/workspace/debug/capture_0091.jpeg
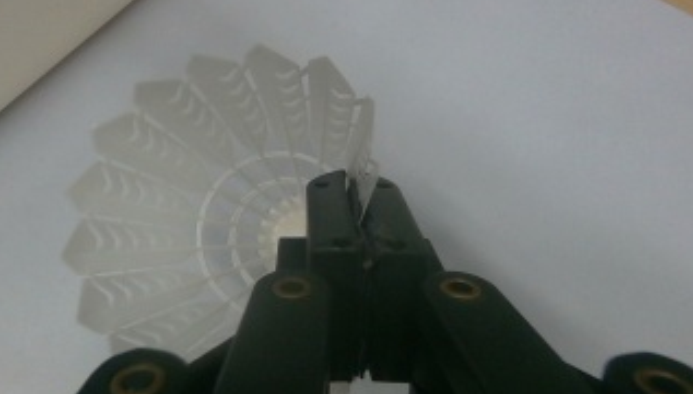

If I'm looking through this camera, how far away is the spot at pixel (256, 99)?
Somewhere near 6.6 inches.
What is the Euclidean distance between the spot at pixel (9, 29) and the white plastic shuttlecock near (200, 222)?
Best guess: 3.4 inches.
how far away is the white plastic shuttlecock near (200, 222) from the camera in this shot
Roughly 6.3 inches from the viewpoint.
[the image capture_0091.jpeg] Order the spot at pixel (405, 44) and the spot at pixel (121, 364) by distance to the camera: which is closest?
The spot at pixel (121, 364) is in front.
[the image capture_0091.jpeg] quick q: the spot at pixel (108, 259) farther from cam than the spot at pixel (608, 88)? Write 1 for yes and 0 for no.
0
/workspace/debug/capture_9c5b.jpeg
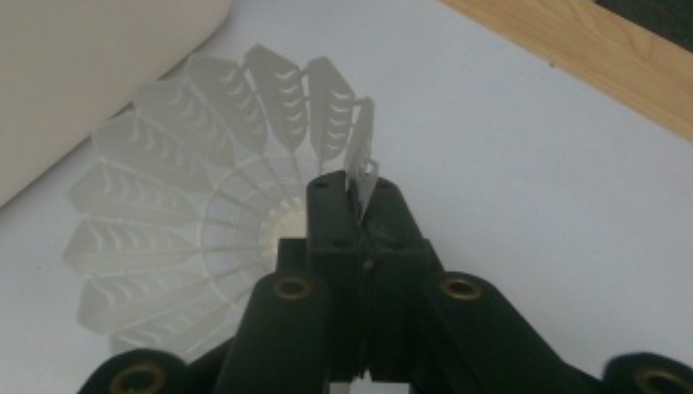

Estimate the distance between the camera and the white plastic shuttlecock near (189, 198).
Estimated at 6.4 inches.
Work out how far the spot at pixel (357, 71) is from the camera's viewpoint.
Approximately 10.3 inches.
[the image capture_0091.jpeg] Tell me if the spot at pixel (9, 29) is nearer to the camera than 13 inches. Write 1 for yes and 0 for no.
1
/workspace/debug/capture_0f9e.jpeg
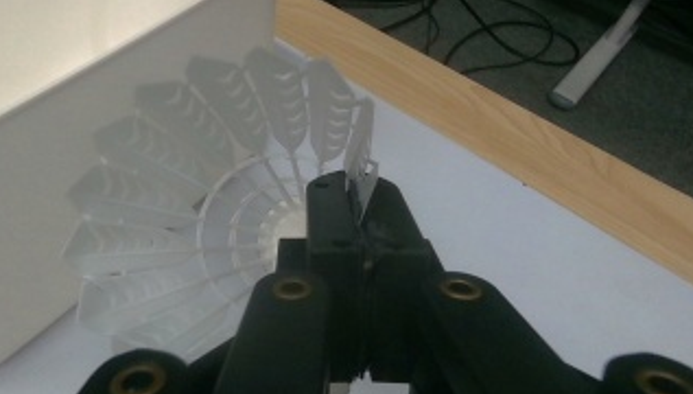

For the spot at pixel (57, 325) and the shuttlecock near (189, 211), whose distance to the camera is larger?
That's the spot at pixel (57, 325).
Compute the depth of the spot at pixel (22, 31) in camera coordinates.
11.8 inches, roughly.
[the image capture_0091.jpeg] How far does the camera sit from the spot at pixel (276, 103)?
Close to 6.7 inches.
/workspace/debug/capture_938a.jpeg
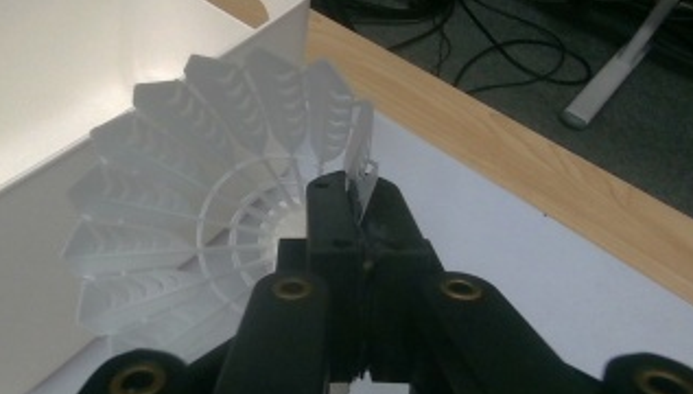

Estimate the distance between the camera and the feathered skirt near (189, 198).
Roughly 6.3 inches.
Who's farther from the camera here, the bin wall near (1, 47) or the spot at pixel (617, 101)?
The spot at pixel (617, 101) is the farther one.
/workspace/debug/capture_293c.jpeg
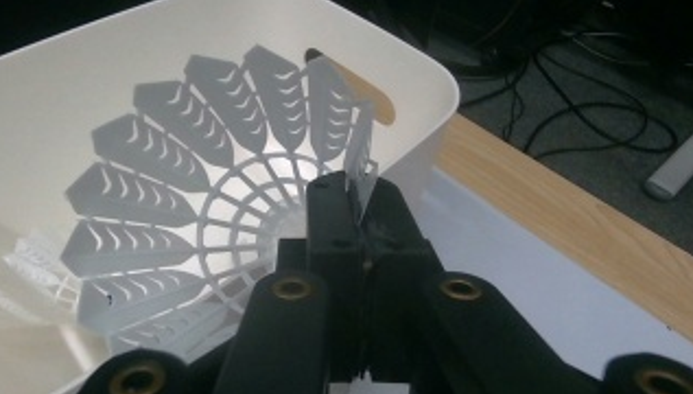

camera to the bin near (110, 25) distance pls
10.1 inches or so.
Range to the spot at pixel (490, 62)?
Close to 63.8 inches.
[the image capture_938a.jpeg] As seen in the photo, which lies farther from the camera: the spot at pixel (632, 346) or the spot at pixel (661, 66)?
The spot at pixel (661, 66), by depth.
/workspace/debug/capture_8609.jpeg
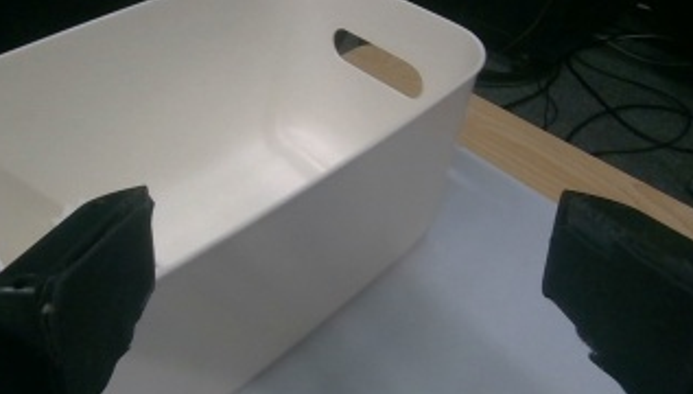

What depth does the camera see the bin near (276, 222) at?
About 7.0 inches from the camera.
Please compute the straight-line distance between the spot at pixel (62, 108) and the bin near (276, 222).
7.2 inches or so.
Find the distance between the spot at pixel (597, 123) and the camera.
Roughly 57.4 inches.
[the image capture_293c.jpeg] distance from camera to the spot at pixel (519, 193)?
The camera is 17.0 inches from the spot at pixel (519, 193).
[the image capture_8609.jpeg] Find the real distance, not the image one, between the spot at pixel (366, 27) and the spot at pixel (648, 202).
I'd say 10.9 inches.
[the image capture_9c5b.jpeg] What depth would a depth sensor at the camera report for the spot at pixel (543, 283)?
Roughly 8.8 inches.
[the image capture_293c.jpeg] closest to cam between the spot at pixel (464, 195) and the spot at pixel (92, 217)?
Looks like the spot at pixel (92, 217).
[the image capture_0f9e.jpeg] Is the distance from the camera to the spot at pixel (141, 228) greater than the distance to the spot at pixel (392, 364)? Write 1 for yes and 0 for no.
1
